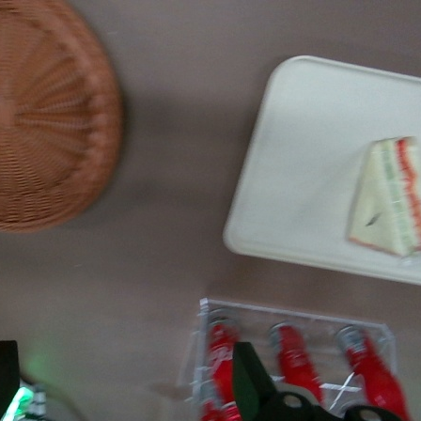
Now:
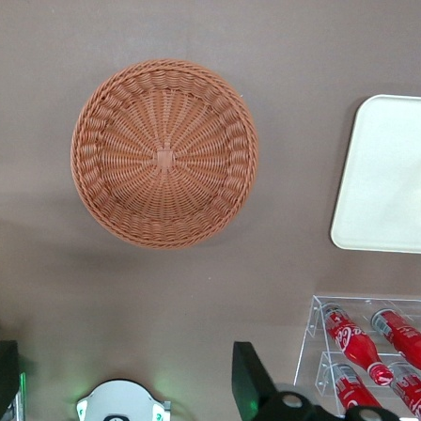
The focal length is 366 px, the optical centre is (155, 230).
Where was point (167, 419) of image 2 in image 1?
[39, 402]
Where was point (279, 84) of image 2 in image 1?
[165, 21]
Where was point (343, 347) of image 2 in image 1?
[213, 369]
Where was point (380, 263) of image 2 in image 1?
[285, 273]
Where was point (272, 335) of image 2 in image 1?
[154, 334]
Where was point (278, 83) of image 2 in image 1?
[164, 19]
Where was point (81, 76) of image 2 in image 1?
out of view
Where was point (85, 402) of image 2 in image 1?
out of view
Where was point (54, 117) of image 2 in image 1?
out of view
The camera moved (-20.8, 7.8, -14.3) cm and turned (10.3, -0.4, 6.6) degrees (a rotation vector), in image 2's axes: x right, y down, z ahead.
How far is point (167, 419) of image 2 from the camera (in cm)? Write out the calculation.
Same point in image 1: (39, 402)
Lens distortion: small
With the camera's turn undone = (39, 402) rotated by (-10.3, 0.4, -6.6) degrees = (56, 504)
Shift in x = 56 − 167 = -111 px
Pixels from centre = 56 − 155 = -99 px
Depth = (focal length × move right − pixels from centre × move ahead) / shift = (366 × (-20.8) − (-99) × (-14.3)) / (-111) = (-7612.8 − 1415.7) / (-111) = -9028.5 / (-111) = 81.3 cm
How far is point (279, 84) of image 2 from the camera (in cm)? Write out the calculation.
Same point in image 1: (165, 21)
Lens distortion: small
With the camera's turn undone = (165, 21) rotated by (-10.3, 0.4, -6.6) degrees = (148, 101)
Shift in x = 148 − 279 = -131 px
Pixels from centre = 148 − 155 = -7 px
Depth = (focal length × move right − pixels from centre × move ahead) / shift = (366 × (-20.8) − (-7) × (-14.3)) / (-131) = (-7612.8 − 100.1) / (-131) = -7712.9 / (-131) = 58.9 cm
